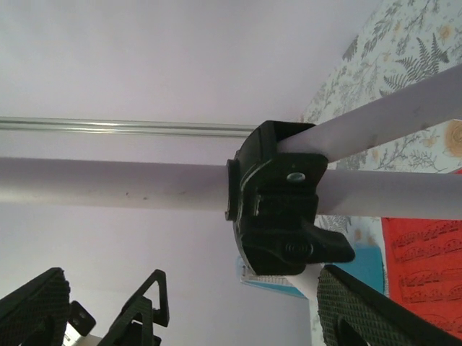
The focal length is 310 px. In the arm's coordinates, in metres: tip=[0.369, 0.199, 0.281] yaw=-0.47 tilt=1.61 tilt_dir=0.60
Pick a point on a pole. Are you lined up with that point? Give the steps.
Pole: pixel (63, 180)
Spot straight below the gripper: right of the picture
Error right in the picture ≈ 0.030 m (measured in the arm's xy plane; from this camera angle, the point appears left of the landing spot)
Error up in the picture ≈ 0.024 m
Picture right, in the arm's axes = (cos(yaw), sin(yaw)) = (cos(-0.47), sin(-0.47)) = (0.892, -0.453)
Picture up, in the arm's axes = (-sin(yaw), cos(yaw)) = (0.453, 0.892)
Move = error right × picture right + error up × picture up = 0.030 × (0.892, -0.453) + 0.024 × (0.453, 0.892) = (0.038, 0.008) m
Goal = tip + move = (0.369, 0.199) + (0.038, 0.008) = (0.407, 0.207) m
Length of the move = √(0.038² + 0.008²) = 0.039 m
Lined up (within 0.02 m)? 0.039 ≥ 0.02, so no
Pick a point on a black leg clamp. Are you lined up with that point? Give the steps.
Black leg clamp: pixel (276, 209)
Spot straight below the gripper: right of the picture
Error right in the picture ≈ 0.025 m (measured in the arm's xy plane; from this camera angle, the point appears left of the landing spot)
Error up in the picture ≈ 0.015 m
Picture right, in the arm's axes = (cos(yaw), sin(yaw)) = (cos(-0.47), sin(-0.47)) = (0.892, -0.453)
Picture up, in the arm's axes = (-sin(yaw), cos(yaw)) = (0.453, 0.892)
Move = error right × picture right + error up × picture up = 0.025 × (0.892, -0.453) + 0.015 × (0.453, 0.892) = (0.029, 0.002) m
Goal = tip + move = (0.369, 0.199) + (0.029, 0.002) = (0.398, 0.201) m
Length of the move = √(0.029² + 0.002²) = 0.029 m
Lined up (within 0.02 m)? 0.029 ≥ 0.02, so no
